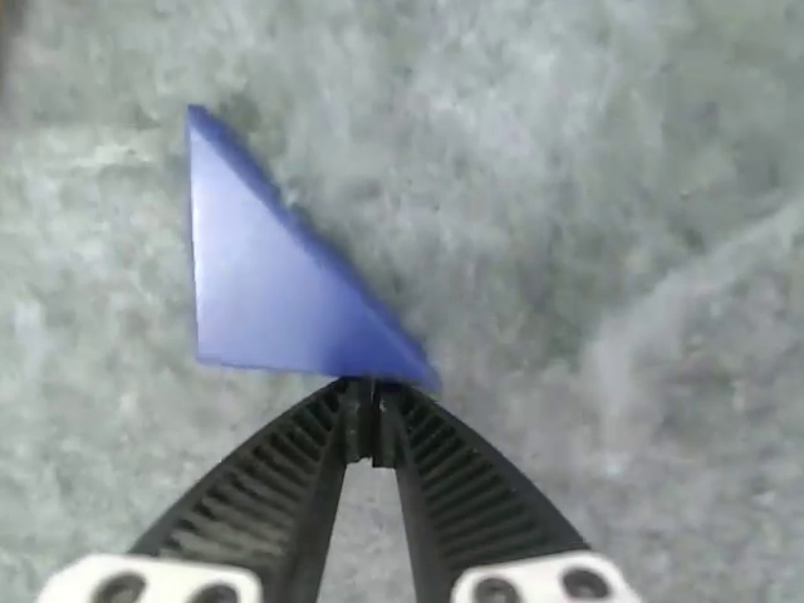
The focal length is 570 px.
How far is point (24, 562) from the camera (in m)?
0.14
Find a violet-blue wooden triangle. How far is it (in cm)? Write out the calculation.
Location: (271, 290)
Endpoints: (197, 353), (324, 238)
Span in the image = √((324 − 197)² + (353 − 238)²) = 171 px
Real span ≈ 3.6 cm
Depth = focal length × real span / span in the image = 570 × 3.6 / 171 = 12.0 cm
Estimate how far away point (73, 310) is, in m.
0.12
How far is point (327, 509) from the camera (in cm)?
10.2
